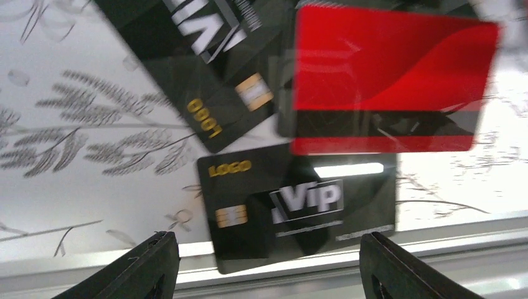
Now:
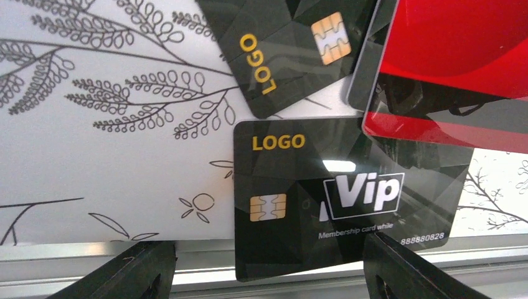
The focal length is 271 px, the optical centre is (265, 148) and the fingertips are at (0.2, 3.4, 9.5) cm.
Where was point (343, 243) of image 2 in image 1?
[301, 239]
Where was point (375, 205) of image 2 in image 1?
[320, 207]
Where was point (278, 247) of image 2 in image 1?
[245, 246]
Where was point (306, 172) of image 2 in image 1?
[256, 187]
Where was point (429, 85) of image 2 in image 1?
[339, 112]
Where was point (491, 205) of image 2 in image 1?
[433, 197]
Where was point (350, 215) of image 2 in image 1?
[299, 216]
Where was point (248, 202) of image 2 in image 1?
[214, 214]
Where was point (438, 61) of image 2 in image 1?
[342, 93]
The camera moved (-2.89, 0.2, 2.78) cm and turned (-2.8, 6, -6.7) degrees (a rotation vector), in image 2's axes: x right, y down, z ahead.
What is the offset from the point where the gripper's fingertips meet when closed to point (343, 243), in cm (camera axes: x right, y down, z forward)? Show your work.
Match in image 1: (301, 239)
Lens distortion: small
Corrected for the turn = (301, 239) rotated by (2.8, -6, 6.7) degrees = (262, 226)
Shift in x = 262 - 343 = -81 px
Pixels from centre = 262 - 265 = -3 px
Depth = (focal length * move right - pixels from centre * move ahead) / shift = (271 * (-2.89) - (-3) * 2.78) / (-81) = (-783.19 - (-8.34)) / (-81) = -774.85 / (-81) = 9.6 cm
Right of the camera = (x - centre x) * depth / focal length = (343 - 265) * 9.6 / 271 = 2.8 cm
Down from the camera = (y - centre y) * depth / focal length = (243 - 148) * 9.6 / 271 = 3.4 cm
From the fingertips = (right, down, depth) - fingertips = (2.8, 3.4, 9.6) - (0.2, 3.4, 9.5) = (2.6, 0.0, 0.1) cm
Between the fingers? maybe
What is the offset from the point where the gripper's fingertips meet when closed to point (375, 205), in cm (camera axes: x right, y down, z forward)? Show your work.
Match in image 1: (320, 207)
Lens distortion: small
Corrected for the turn = (320, 207) rotated by (2.8, -6, 6.7) degrees = (284, 197)
Shift in x = 284 - 375 = -91 px
Pixels from centre = 284 - 265 = 19 px
Depth = (focal length * move right - pixels from centre * move ahead) / shift = (271 * (-2.89) - 19 * 2.78) / (-91) = (-783.19 - 52.82) / (-91) = -836.01 / (-91) = 9.2 cm
Right of the camera = (x - centre x) * depth / focal length = (375 - 265) * 9.2 / 271 = 3.7 cm
Down from the camera = (y - centre y) * depth / focal length = (205 - 148) * 9.2 / 271 = 1.9 cm
From the fingertips = (right, down, depth) - fingertips = (3.7, 1.9, 9.2) - (0.2, 3.4, 9.5) = (3.5, -1.5, -0.3) cm
Between the fingers? maybe
